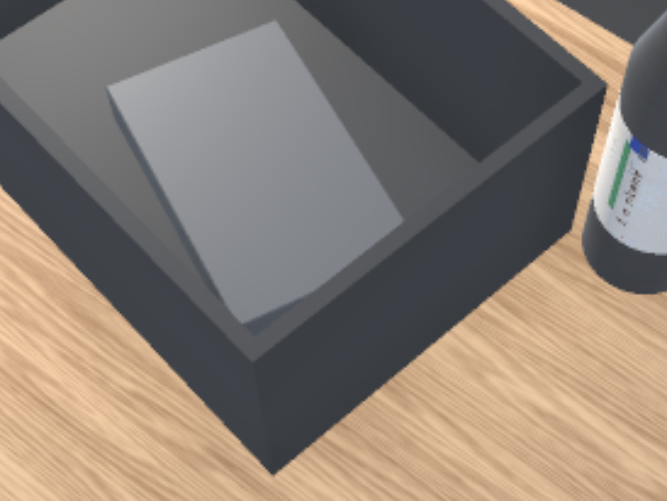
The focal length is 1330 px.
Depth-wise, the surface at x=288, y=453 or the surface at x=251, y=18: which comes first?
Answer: surface at x=288, y=453
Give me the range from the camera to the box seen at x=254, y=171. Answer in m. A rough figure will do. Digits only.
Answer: 0.66
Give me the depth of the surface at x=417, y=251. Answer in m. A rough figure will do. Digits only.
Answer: 0.55
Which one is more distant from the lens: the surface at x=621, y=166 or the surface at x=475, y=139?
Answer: surface at x=475, y=139
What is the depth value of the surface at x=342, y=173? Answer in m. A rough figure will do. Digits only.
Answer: 0.66
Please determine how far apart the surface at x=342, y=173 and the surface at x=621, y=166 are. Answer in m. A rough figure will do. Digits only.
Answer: 0.14
